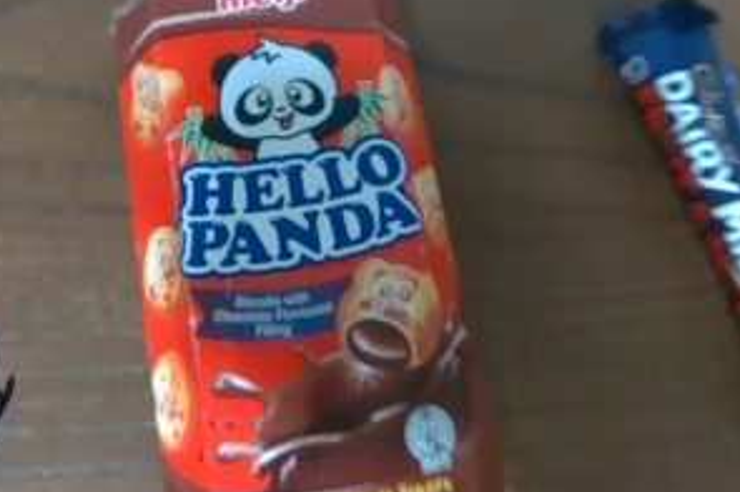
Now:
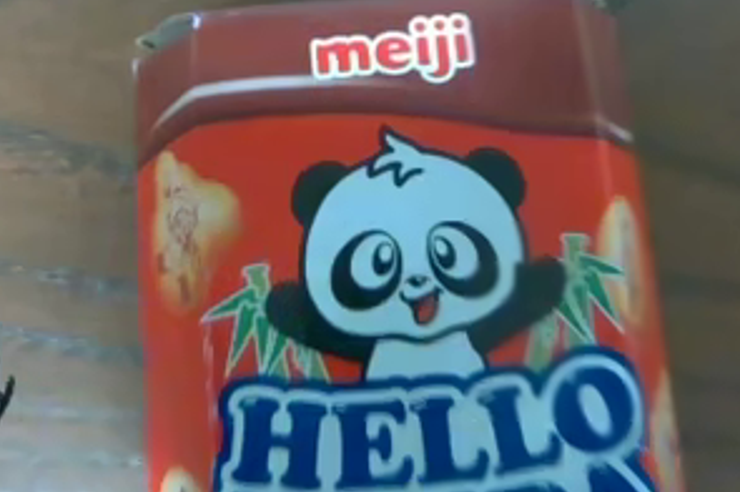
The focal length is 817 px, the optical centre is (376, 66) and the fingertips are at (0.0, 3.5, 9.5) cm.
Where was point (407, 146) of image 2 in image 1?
[272, 43]
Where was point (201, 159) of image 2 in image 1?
[160, 59]
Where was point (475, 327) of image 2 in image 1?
[314, 129]
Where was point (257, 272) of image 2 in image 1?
[194, 111]
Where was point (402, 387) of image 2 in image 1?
[276, 161]
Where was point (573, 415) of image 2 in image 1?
[367, 168]
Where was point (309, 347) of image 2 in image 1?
[225, 145]
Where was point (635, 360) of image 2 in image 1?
[400, 141]
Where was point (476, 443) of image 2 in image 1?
[317, 185]
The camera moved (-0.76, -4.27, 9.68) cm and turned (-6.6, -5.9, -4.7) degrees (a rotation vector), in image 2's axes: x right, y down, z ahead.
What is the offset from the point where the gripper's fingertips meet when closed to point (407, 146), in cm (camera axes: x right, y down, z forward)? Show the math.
Match in image 1: (272, 43)
Lens distortion: small
Corrected for the turn = (272, 43) rotated by (6.6, 5.9, 4.7) degrees = (362, -56)
Shift in y = -56 - 146 = -202 px
Pixels from centre = -56 - 66 = -122 px
Depth = (focal length · move down - pixels from centre · move ahead) / shift = (817 · (-4.27) - (-122) · 9.68) / (-202) = (-3488.59 - (-1180.96)) / (-202) = -2307.63 / (-202) = 11.4 cm
Right of the camera = (x - centre x) · depth / focal length = (407 - 376) · 11.4 / 817 = 0.4 cm
Down from the camera = (y - centre y) · depth / focal length = (146 - 66) · 11.4 / 817 = 1.1 cm
From the fingertips = (right, down, depth) - fingertips = (0.4, 1.1, 11.4) - (0.0, 3.5, 9.5) = (0.4, -2.4, 1.9) cm
Is that point where the fingertips would close? no
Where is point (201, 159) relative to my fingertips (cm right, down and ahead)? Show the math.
Match in image 1: (160, 59)
Lens distortion: small
Corrected for the turn = (160, 59) rotated by (6.6, 5.9, 4.7) degrees = (252, -49)
Shift in y = -49 - 159 = -208 px
Pixels from centre = -49 - 66 = -115 px
Depth = (focal length · move down - pixels from centre · move ahead) / shift = (817 · (-4.27) - (-115) · 9.68) / (-208) = (-3488.59 - (-1113.2)) / (-208) = -2375.39 / (-208) = 11.4 cm
Right of the camera = (x - centre x) · depth / focal length = (201 - 376) · 11.4 / 817 = -2.4 cm
Down from the camera = (y - centre y) · depth / focal length = (159 - 66) · 11.4 / 817 = 1.3 cm
From the fingertips = (right, down, depth) - fingertips = (-2.4, 1.3, 11.4) - (0.0, 3.5, 9.5) = (-2.4, -2.2, 1.9) cm
Is that point where the fingertips would close? no
